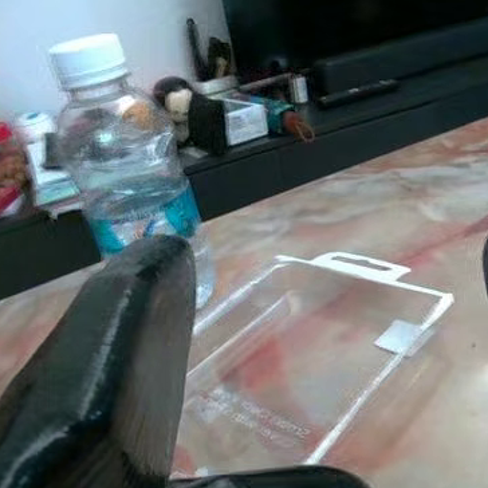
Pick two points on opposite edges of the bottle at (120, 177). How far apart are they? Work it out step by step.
Actual size ≈ 4.6 cm
Edge pixels: (81, 190), (179, 160)
Apparent size = √((179 - 81)² + (190 - 160)²) = 102 px
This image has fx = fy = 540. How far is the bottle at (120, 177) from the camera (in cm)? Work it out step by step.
Distance = focal length × actual size / apparent size = 540 × 4.6 / 102 = 24.4 cm
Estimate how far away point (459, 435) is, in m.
0.19
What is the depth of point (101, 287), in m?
0.07
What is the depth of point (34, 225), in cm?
90.2
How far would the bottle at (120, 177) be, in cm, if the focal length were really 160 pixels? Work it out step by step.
Distance = focal length × actual size / apparent size = 160 × 4.6 / 102 = 7.2 cm
